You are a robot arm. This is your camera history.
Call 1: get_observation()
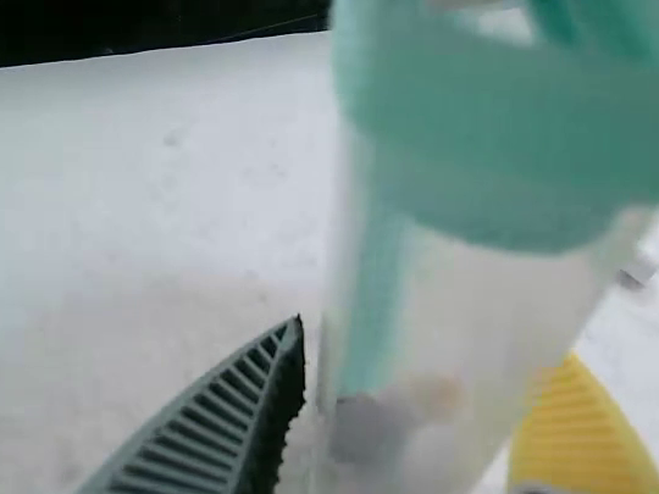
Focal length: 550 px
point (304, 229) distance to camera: 324 mm
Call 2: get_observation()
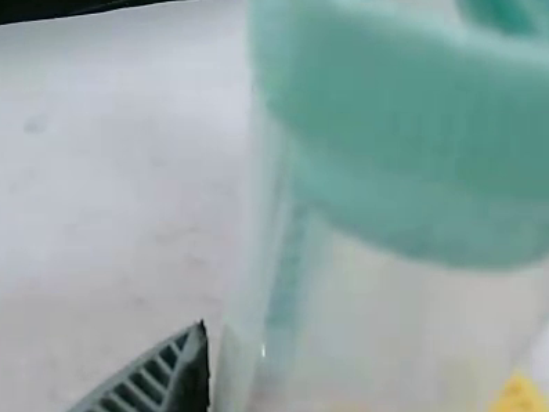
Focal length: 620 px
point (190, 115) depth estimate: 385 mm
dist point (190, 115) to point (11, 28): 155 mm
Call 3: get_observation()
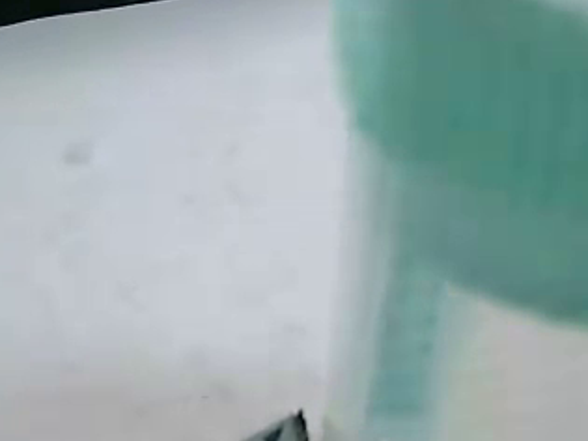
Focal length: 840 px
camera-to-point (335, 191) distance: 364 mm
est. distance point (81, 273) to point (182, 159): 76 mm
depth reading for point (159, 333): 307 mm
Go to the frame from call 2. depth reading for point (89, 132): 366 mm
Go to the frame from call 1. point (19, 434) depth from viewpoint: 237 mm
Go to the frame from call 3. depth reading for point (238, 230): 347 mm
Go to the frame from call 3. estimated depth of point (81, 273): 331 mm
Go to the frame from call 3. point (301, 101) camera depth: 411 mm
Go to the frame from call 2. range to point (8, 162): 341 mm
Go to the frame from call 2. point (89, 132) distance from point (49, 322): 135 mm
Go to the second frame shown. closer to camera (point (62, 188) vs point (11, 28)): point (62, 188)
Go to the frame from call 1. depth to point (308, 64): 442 mm
